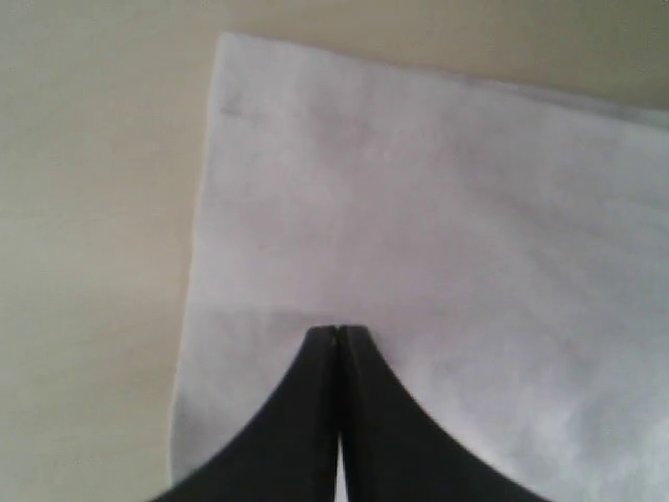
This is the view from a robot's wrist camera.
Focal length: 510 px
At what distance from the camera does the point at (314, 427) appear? approx. 3.0 inches
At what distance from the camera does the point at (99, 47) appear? approx. 5.4 inches
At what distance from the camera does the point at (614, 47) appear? approx. 4.8 inches
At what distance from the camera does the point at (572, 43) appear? approx. 4.8 inches
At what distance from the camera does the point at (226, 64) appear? approx. 5.3 inches
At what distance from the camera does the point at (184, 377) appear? approx. 5.6 inches
